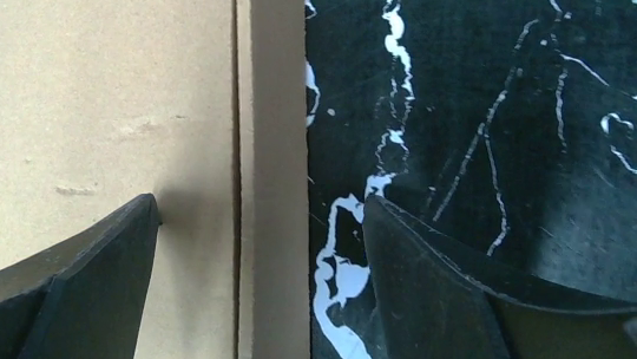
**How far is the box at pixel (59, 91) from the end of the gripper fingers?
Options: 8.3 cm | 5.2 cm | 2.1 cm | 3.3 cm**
8.3 cm

